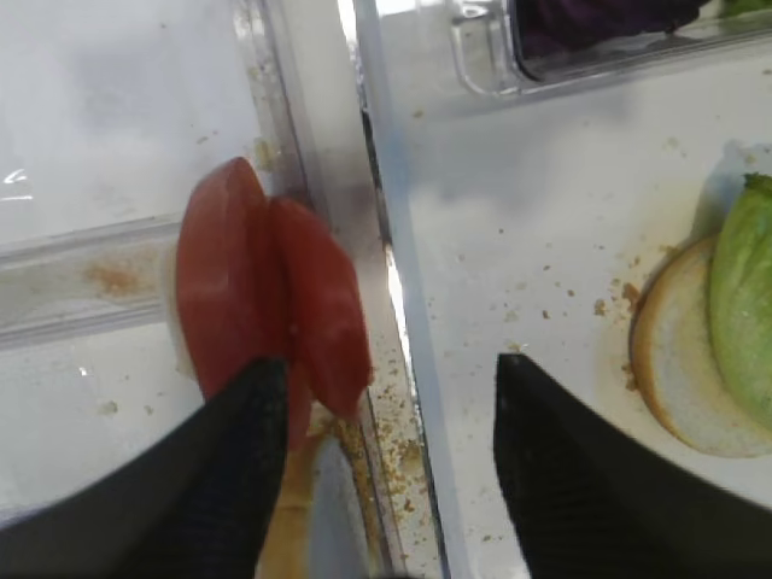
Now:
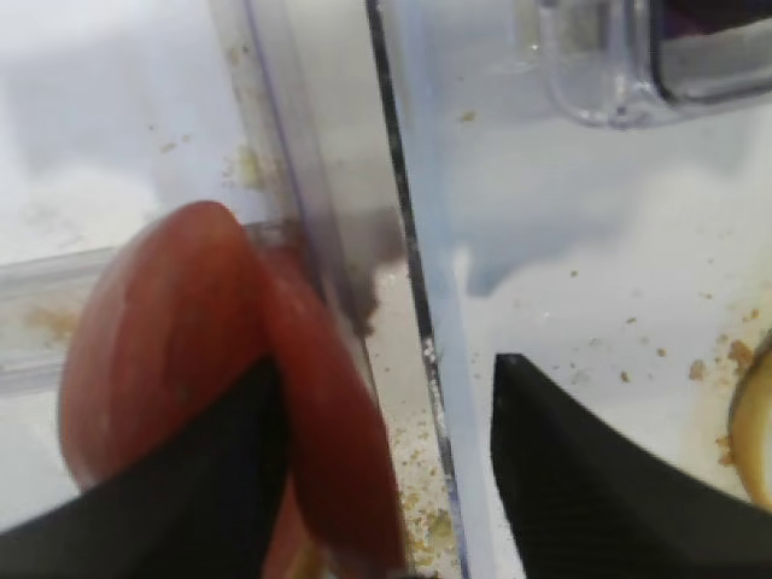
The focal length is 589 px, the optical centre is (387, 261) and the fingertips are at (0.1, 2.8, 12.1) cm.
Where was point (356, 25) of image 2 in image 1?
[337, 44]
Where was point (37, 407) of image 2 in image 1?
[85, 350]
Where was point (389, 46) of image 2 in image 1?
[361, 59]
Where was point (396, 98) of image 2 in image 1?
[367, 97]
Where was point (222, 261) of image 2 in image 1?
[258, 198]
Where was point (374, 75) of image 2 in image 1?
[351, 77]
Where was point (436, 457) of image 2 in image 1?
[404, 392]
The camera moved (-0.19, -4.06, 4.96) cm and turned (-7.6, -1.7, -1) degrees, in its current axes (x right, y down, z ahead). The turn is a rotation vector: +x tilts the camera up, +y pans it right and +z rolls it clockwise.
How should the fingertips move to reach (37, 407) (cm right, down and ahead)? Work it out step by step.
In image 1: (85, 350)
Lens distortion: small
With the camera's turn undone = (85, 350) rotated by (7.6, 1.7, 1) degrees = (109, 266)
Disparity in y = 266 - 407 = -141 px
Pixels from centre = 266 - 261 = 5 px
Depth = (focal length * move down - pixels from centre * move ahead) / disparity = (589 * (-4.06) - 5 * 4.96) / (-141) = (-2391.34 - 24.8) / (-141) = -2416.14 / (-141) = 17.1 cm
Right of the camera ~ -10.0 cm
Down from the camera ~ 4.2 cm
Offset = (right, down, depth) - fingertips = (-10.0, 4.2, 17.1) - (0.1, 2.8, 12.1) = (-10.1, 1.4, 5.0) cm
Between the fingers? no
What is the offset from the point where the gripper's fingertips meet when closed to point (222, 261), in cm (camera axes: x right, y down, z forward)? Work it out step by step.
In image 1: (258, 198)
Lens distortion: small
With the camera's turn undone = (258, 198) rotated by (7.6, 1.7, 1) degrees = (275, 116)
Disparity in y = 116 - 261 = -145 px
Pixels from centre = 116 - 261 = -145 px
Depth = (focal length * move down - pixels from centre * move ahead) / disparity = (589 * (-4.06) - (-145) * 4.96) / (-145) = (-2391.34 - (-719.2)) / (-145) = -1672.14 / (-145) = 11.5 cm
Right of the camera = (x - centre x) * depth / focal length = (222 - 387) * 11.5 / 589 = -3.2 cm
Down from the camera = (y - centre y) * depth / focal length = (261 - 261) * 11.5 / 589 = 0.0 cm
Offset = (right, down, depth) - fingertips = (-3.2, 0.0, 11.5) - (0.1, 2.8, 12.1) = (-3.3, -2.8, -0.6) cm
Between the fingers? no
